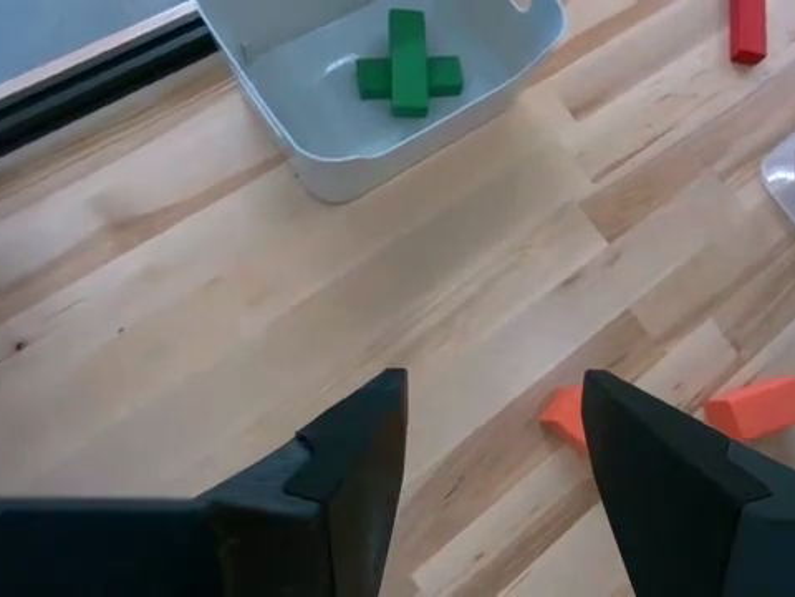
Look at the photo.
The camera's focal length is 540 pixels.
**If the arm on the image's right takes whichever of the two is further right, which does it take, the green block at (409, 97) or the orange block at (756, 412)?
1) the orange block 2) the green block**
1) the orange block

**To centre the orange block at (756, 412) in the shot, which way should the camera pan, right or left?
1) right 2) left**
1) right

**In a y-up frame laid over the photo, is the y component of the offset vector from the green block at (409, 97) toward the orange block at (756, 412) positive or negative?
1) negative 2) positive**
1) negative

